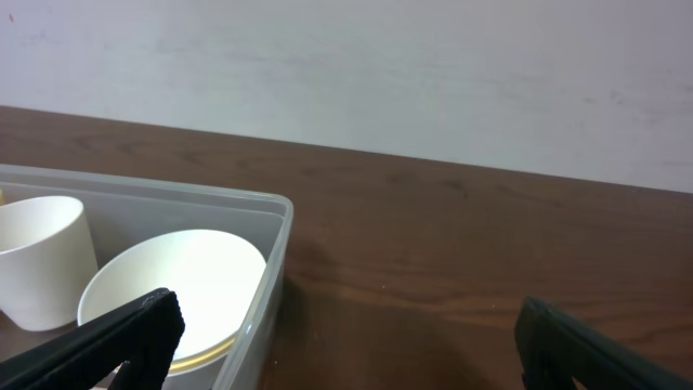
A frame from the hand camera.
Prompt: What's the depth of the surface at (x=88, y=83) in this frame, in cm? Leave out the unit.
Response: 62.1

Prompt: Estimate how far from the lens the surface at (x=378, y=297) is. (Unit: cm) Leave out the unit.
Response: 33.1

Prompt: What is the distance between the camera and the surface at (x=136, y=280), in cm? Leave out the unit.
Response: 24.6

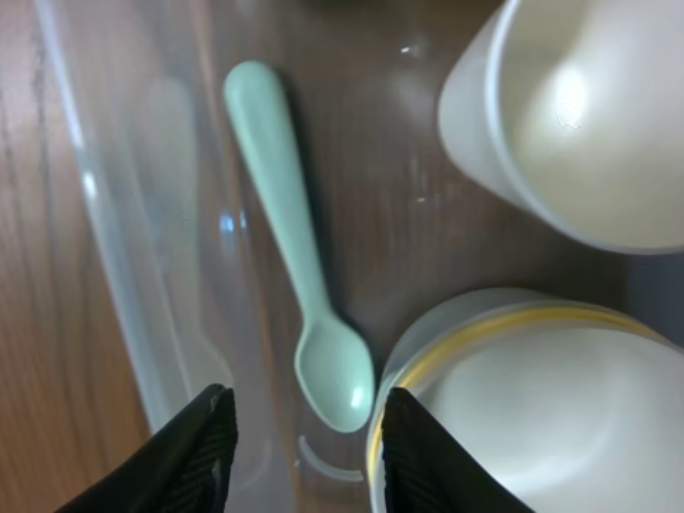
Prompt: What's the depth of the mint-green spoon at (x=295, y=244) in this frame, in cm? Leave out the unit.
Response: 19.3

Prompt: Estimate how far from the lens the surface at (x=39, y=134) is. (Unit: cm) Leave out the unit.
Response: 18.3

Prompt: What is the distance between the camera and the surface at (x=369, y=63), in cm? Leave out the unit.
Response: 18.3

